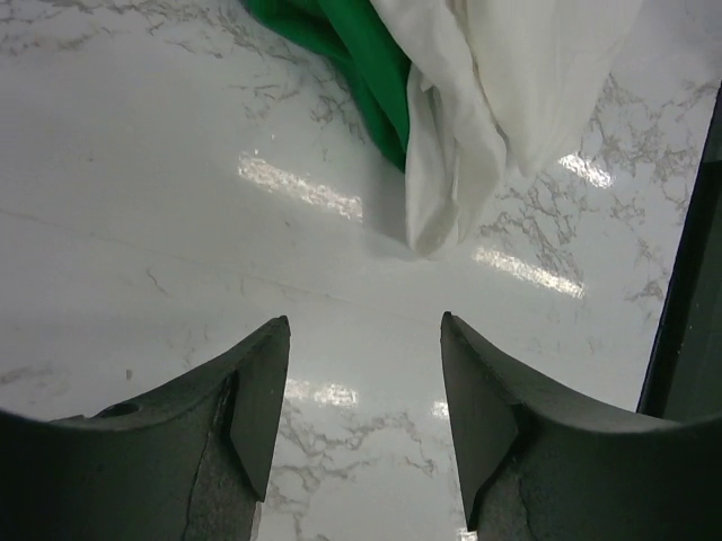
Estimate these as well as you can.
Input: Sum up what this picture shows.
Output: The picture shows an open gripper over a shiny marble-patterned surface with some green and white cloth on it.
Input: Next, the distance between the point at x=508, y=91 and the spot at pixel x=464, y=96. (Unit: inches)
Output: 1.2 inches.
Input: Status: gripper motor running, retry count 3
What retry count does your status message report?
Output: 3 retries
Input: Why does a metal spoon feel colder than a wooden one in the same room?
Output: Metal conducts heat away from your hand faster than wood does.
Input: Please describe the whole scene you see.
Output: A pale, glossy, marble-patterned surface fills most of the view, with bright reflections of lights on it. Green and white fabric lies at the top, and two dark gripper fingers reach in from the bottom. A dark edge runs along the right side.
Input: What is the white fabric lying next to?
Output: The white fabric is next to a piece of green fabric.
